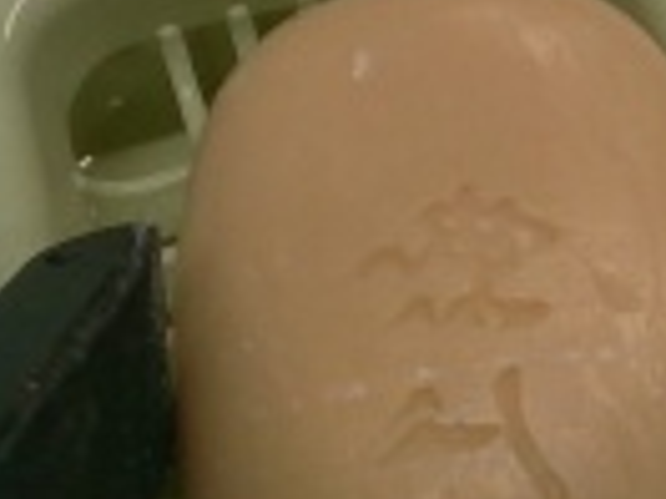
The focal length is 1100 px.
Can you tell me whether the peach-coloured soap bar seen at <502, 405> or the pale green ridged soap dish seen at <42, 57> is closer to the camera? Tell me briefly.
That's the peach-coloured soap bar.
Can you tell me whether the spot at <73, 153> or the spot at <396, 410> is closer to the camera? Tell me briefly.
That's the spot at <396, 410>.
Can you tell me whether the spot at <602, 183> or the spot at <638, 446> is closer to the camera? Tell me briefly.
That's the spot at <638, 446>.
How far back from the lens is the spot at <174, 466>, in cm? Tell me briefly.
Roughly 9.0 cm from the viewpoint.
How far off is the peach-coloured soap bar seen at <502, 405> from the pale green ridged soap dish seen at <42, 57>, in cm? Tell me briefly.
Somewhere around 7.3 cm.
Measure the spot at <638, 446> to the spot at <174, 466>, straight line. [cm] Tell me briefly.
Straight line: 3.7 cm.
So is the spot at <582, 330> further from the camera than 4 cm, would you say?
Yes.
